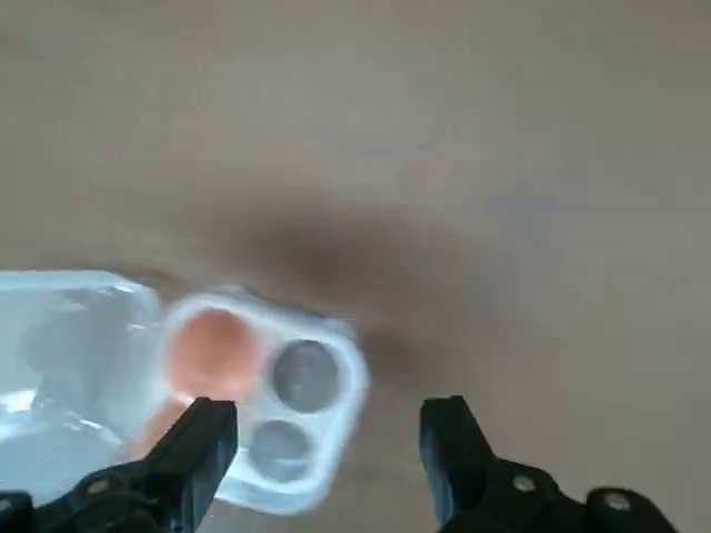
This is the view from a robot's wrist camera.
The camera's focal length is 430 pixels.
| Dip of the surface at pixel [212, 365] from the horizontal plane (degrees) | 41 |
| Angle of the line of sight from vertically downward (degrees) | 11 |
